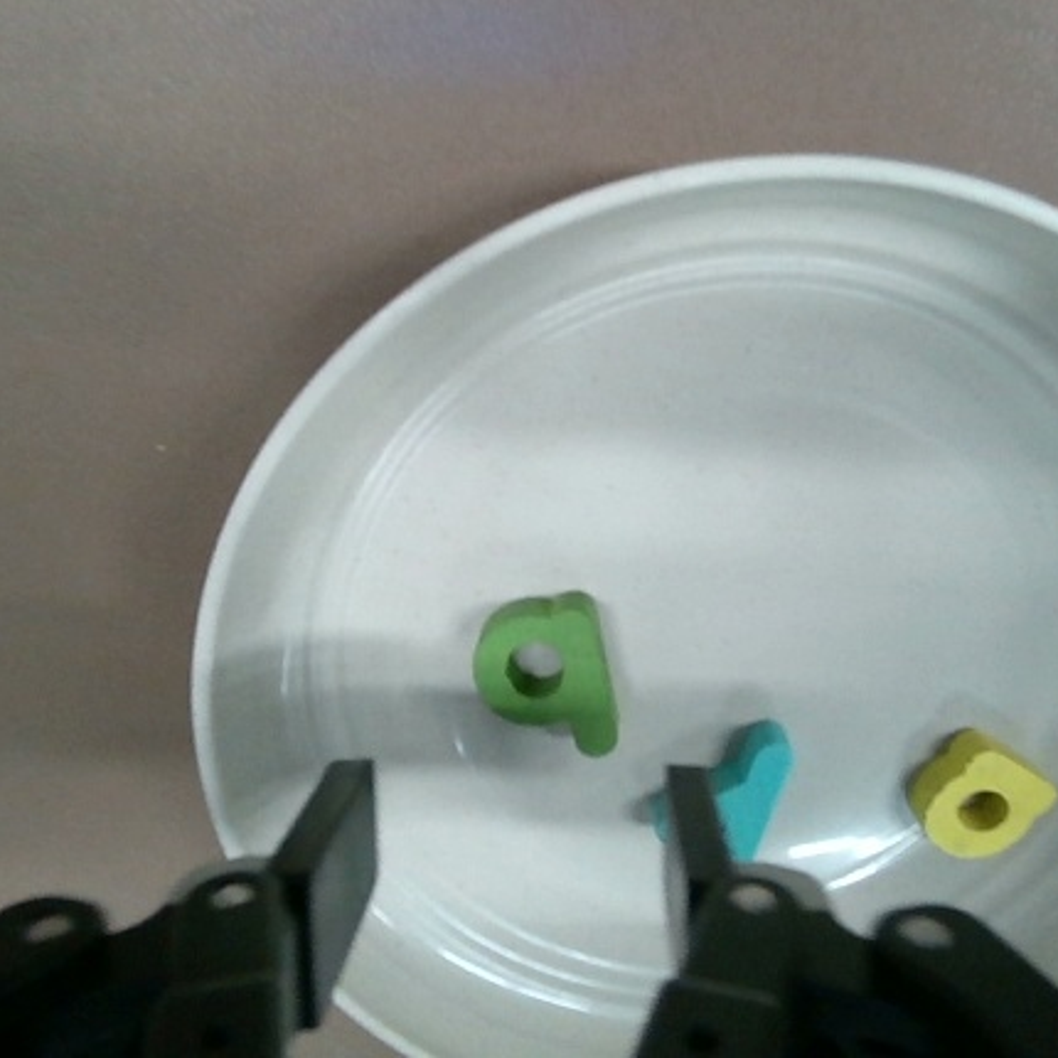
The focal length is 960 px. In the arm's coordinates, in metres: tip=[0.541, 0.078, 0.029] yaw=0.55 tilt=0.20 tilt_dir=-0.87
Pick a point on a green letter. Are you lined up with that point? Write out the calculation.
Green letter: at (549, 670)
Where the gripper would land: (527, 725)
Offset right in the image ≈ 0.005 m
Offset up in the image ≈ 0.014 m
Image right, in the arm's axes = (cos(yaw), sin(yaw)) = (cos(0.55), sin(0.55)) = (0.853, 0.523)
Image up, in the arm's axes = (-sin(yaw), cos(yaw)) = (-0.523, 0.853)
Move = offset right · image right + offset up · image up = 0.005 · (0.853, 0.523) + 0.014 · (-0.523, 0.853) = (-0.003, 0.015) m
Goal = tip + move = (0.541, 0.078) + (-0.003, 0.015) = (0.538, 0.093) m
Distance to move = √((-0.003)² + 0.015²) = 0.015 m
Lined up (within 0.02 m)? 0.015 < 0.02, so yes
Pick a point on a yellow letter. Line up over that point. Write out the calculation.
Yellow letter: at (980, 791)
Where the gripper would land: (527, 725)
Offset right in the image ≈ 0.095 m
Offset up in the image ≈ -0.021 m
Image right, in the arm's axes = (cos(yaw), sin(yaw)) = (cos(0.55), sin(0.55)) = (0.853, 0.523)
Image up, in the arm's axes = (-sin(yaw), cos(yaw)) = (-0.523, 0.853)
Move = offset right · image right + offset up · image up = 0.095 · (0.853, 0.523) + (-0.021) · (-0.523, 0.853) = (0.092, 0.032) m
Goal = tip + move = (0.541, 0.078) + (0.092, 0.032) = (0.633, 0.110) m
Distance to move = √(0.092² + 0.032²) = 0.097 m
Lined up before the move (within 0.02 m)? 0.097 ≥ 0.02, so no
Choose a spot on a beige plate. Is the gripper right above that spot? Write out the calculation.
Beige plate: at (778, 370)
Where the gripper would land: (527, 725)
Offset right in the image ≈ 0.047 m
Offset up in the image ≈ 0.072 m
Image right, in the arm's axes = (cos(yaw), sin(yaw)) = (cos(0.55), sin(0.55)) = (0.853, 0.523)
Image up, in the arm's axes = (-sin(yaw), cos(yaw)) = (-0.523, 0.853)
Move = offset right · image right + offset up · image up = 0.047 · (0.853, 0.523) + 0.072 · (-0.523, 0.853) = (0.002, 0.086) m
Goal = tip + move = (0.541, 0.078) + (0.002, 0.086) = (0.543, 0.164) m
Distance to move = √(0.002² + 0.086²) = 0.086 m
Lined up (within 0.02 m)? 0.086 ≥ 0.02, so no
